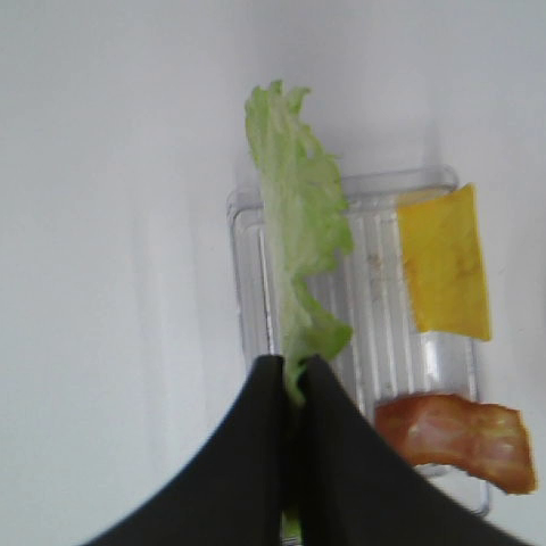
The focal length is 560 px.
Of two statements, 'the bacon strip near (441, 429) is left of the centre' and 'the bacon strip is right of the centre', which is false, the first or the second? Format: JSON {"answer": "the first"}
Is the horizontal gap from the bacon strip to the right edge bigger than half the image width? Format: JSON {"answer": "no"}
